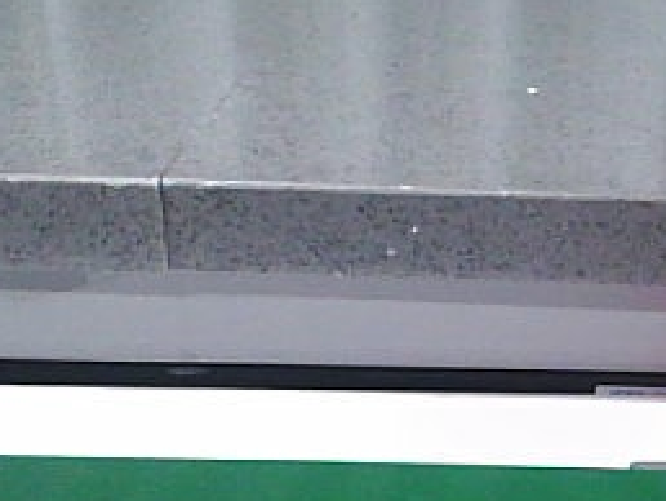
**Question:** Which sits in front relative to the camera, the spot at pixel (437, 192) or the spot at pixel (96, 127)?
A. the spot at pixel (437, 192)
B. the spot at pixel (96, 127)
**Answer:** A

**Question:** Relative to the camera, is the spot at pixel (89, 161) farther off than the spot at pixel (280, 481)?
A. Yes
B. No
**Answer:** A

**Question:** Need depth of the spot at pixel (548, 375) from the camera.
A. 55 cm
B. 98 cm
**Answer:** A

**Question:** Work out how far the spot at pixel (78, 254) is from the camera's viewpoint.
A. 28 cm
B. 53 cm
C. 15 cm
**Answer:** B

**Question:** What is the depth value of the spot at pixel (218, 352)?
A. 83 cm
B. 56 cm
C. 123 cm
**Answer:** B

**Question:** What's the length of the vector from the spot at pixel (437, 192) to the spot at pixel (78, 254)?
A. 63 cm
B. 30 cm
C. 7 cm
D. 15 cm
**Answer:** D

**Question:** Length of the straight line joining the spot at pixel (89, 161) and the spot at pixel (280, 481)?
A. 23 cm
B. 57 cm
C. 36 cm
D. 89 cm
**Answer:** A

